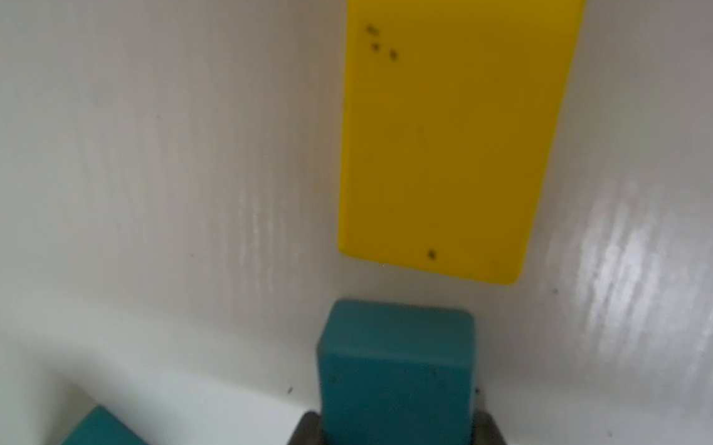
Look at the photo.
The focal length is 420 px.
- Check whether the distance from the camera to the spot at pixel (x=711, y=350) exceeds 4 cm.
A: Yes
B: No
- A
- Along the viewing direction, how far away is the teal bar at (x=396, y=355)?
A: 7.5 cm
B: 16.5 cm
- A
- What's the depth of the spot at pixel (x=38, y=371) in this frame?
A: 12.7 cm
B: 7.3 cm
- A
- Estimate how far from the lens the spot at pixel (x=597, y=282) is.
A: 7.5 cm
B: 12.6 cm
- A
